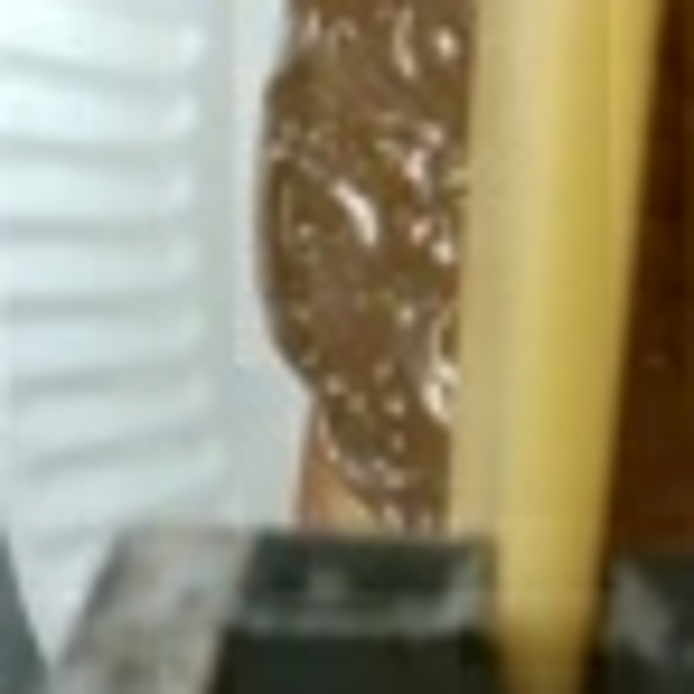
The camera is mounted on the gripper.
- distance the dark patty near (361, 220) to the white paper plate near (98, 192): 4.2 centimeters
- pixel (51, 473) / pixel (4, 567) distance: 4.5 centimeters
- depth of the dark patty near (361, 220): 13.0 centimeters
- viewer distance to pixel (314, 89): 13.0 centimeters
